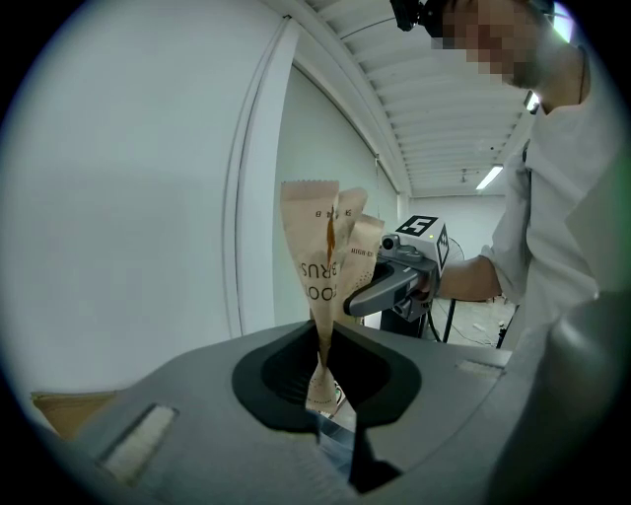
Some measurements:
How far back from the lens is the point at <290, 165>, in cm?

The camera is 70.0 cm from the point at <290, 165>.

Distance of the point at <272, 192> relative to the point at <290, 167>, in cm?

Best guess: 40.2 cm.

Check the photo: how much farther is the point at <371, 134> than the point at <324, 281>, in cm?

Something like 139.5 cm.

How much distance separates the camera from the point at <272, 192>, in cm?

Roughly 39.6 cm from the viewpoint.

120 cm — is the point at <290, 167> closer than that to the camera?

yes

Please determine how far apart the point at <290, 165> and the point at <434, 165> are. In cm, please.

It's about 325.4 cm.

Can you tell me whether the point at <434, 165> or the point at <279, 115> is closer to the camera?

The point at <279, 115>, it seems.

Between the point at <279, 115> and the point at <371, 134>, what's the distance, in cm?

Straight line: 165.6 cm.

